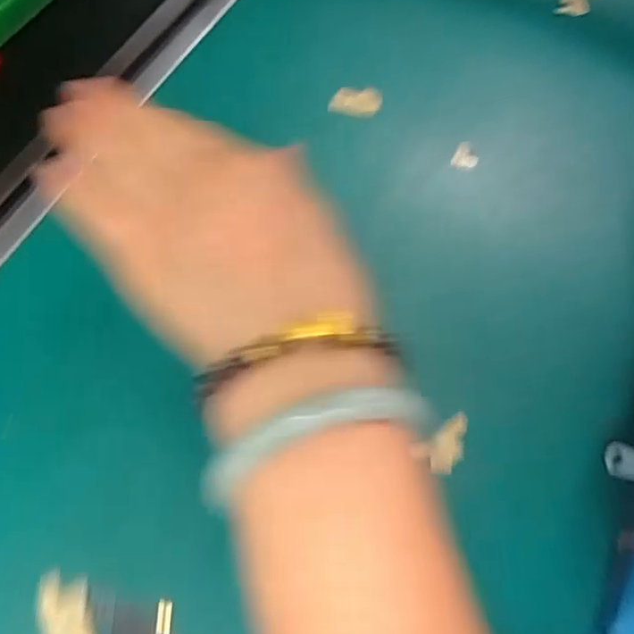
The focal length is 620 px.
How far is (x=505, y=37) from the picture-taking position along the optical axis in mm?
442

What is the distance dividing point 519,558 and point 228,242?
220 mm

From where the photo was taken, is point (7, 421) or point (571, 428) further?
point (571, 428)

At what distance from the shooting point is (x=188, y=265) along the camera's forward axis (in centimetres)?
20.4

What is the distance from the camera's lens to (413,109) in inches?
17.36

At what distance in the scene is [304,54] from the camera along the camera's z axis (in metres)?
0.419

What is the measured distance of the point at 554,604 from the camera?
300 mm

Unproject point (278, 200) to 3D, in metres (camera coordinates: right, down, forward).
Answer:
(-0.014, -0.040, 0.209)

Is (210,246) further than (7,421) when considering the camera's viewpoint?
No

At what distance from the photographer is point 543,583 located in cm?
30.8

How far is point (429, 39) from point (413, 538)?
36.4 cm

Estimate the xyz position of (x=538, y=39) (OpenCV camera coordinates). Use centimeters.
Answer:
(15.1, -19.2, 44.2)

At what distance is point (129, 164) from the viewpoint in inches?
9.11

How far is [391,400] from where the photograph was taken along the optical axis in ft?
0.564

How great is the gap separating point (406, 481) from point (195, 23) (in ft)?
1.075

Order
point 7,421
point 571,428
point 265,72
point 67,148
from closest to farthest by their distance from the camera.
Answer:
point 67,148 → point 7,421 → point 571,428 → point 265,72

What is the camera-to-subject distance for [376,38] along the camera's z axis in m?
0.433

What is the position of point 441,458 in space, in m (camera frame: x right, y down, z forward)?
(0.053, 0.061, 0.282)

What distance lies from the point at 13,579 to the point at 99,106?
19.8cm

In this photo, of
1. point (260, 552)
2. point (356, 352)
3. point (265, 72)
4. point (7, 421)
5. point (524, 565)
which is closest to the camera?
point (356, 352)

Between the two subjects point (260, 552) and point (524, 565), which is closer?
point (260, 552)

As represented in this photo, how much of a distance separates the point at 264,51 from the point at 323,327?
0.297m

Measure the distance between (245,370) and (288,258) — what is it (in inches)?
1.55
